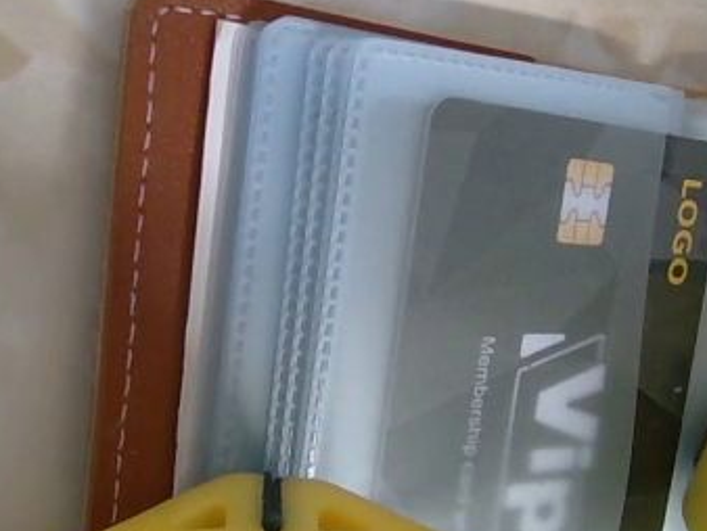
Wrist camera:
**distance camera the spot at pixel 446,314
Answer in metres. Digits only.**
0.100

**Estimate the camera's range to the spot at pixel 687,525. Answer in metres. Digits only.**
0.122

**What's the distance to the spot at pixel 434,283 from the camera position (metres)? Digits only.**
0.098

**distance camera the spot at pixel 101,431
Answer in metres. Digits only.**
0.088

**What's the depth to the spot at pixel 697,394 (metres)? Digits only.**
0.129

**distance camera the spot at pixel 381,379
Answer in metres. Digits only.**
0.097

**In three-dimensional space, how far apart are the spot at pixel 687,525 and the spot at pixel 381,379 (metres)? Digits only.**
0.055

